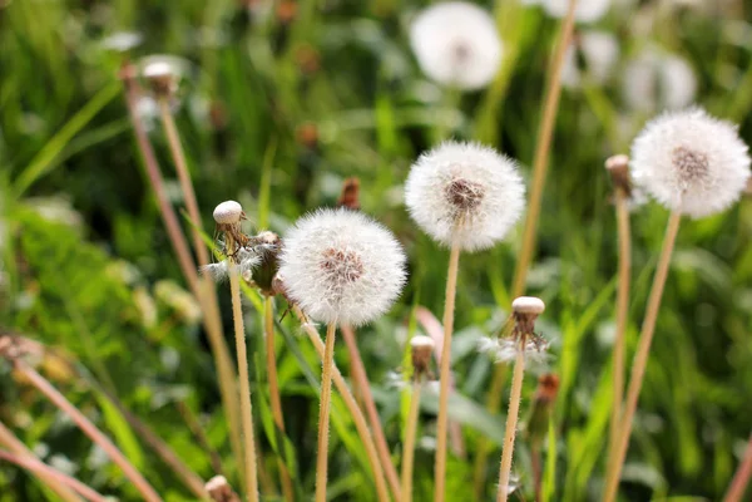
**Edge to edge, how wide is the dandelion stem at <621, 313> in mm?**
Around 4 millimetres.

**Measured side to side, is the blurred white dandelion at <465, 195> larger than 20 millimetres? True or false?**
True.

**What's the long slender stem at <188, 271>'s width in mm?**
Around 5 millimetres.

**Estimate, in the real 3D scene, the distance from the blurred white dandelion at <465, 195> to the dandelion seed at <342, 266>. Report lengths in mm.**
Around 52 millimetres.

**What is the distance between the long slender stem at <188, 271> and the dandelion stem at <621, 313>, measured point to point in mm?**
Around 204 millimetres.

**Tell me how far into the scene the long slender stem at <188, 271> sits, measured from the camera. Report lengths in mm.**
Around 657 millimetres.

**Camera-to-dandelion seed at <342, 266> range in mm?**
Around 467 millimetres.

**Please tell me the depth of the dandelion stem at <621, 313> as seen from the camera. Report lengths in mm.**
Around 585 millimetres.

